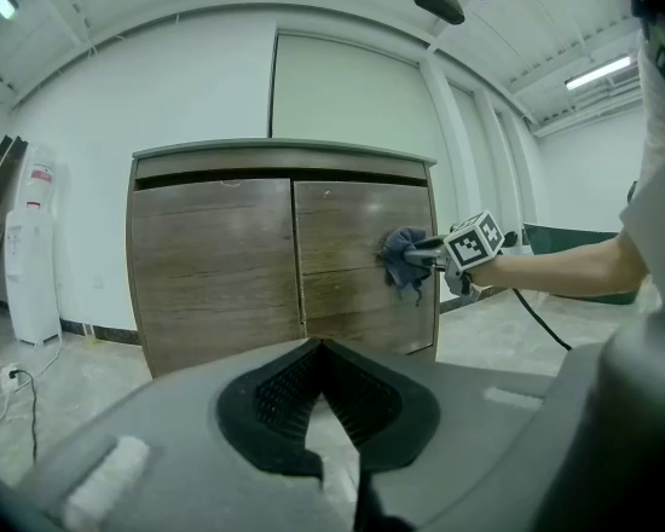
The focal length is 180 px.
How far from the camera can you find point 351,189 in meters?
0.388

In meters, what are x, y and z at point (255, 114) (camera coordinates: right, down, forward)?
(-0.410, -0.837, 0.754)

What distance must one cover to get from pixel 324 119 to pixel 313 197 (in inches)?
44.89

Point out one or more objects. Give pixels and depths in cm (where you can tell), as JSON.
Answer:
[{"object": "cloth", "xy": [398, 254], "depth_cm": 40.6}, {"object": "white appliance", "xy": [34, 255]}]

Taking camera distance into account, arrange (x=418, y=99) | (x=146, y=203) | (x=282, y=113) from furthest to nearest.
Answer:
(x=418, y=99) > (x=282, y=113) > (x=146, y=203)

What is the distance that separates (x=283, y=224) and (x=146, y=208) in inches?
11.88

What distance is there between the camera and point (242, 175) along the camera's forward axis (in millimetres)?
320

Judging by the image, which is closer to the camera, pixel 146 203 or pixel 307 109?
pixel 146 203

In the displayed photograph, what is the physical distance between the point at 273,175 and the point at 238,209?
4.04 inches

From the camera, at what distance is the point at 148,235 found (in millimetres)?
263

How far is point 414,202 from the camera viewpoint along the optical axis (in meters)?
0.438

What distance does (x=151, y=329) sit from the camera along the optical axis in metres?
0.277

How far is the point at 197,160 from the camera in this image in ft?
0.925

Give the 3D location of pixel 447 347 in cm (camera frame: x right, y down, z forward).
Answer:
(55.7, 39.6, 78.0)

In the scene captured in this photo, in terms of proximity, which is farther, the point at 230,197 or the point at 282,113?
the point at 282,113

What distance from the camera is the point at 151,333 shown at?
277 millimetres

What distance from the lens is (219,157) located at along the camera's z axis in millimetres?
296

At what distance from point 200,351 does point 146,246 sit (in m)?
0.250
